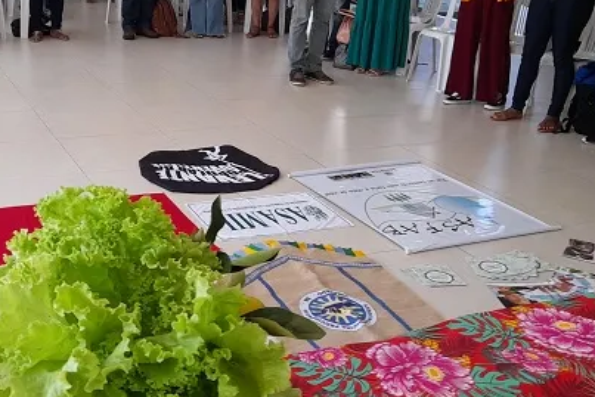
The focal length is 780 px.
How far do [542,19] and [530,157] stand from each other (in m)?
0.89

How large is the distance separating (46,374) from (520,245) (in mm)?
2548

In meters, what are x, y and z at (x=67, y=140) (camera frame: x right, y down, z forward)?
(-1.13, -0.28, 3.71)

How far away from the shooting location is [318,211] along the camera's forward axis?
3.16m

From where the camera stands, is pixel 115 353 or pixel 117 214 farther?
pixel 117 214

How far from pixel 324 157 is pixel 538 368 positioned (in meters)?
2.57

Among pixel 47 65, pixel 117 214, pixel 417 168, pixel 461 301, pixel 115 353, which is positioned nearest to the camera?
pixel 115 353

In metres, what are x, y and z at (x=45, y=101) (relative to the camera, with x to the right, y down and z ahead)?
(-1.47, -0.57, 4.38)

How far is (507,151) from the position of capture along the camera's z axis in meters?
4.20

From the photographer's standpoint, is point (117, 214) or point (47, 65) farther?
point (47, 65)

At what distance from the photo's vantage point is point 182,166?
348 cm

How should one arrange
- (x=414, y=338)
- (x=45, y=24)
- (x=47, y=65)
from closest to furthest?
(x=414, y=338) < (x=47, y=65) < (x=45, y=24)

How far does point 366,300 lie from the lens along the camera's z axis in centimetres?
246

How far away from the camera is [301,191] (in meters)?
3.37

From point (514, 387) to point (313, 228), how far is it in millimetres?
1772

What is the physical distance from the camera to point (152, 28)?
6.66 metres

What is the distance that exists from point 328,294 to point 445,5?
4935mm

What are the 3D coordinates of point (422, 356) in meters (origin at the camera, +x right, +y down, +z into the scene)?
(0.20, 0.26, 1.33)

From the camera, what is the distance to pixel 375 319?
236cm

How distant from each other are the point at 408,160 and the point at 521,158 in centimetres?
62

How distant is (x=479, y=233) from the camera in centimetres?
309

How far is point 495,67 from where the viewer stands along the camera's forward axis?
493 cm
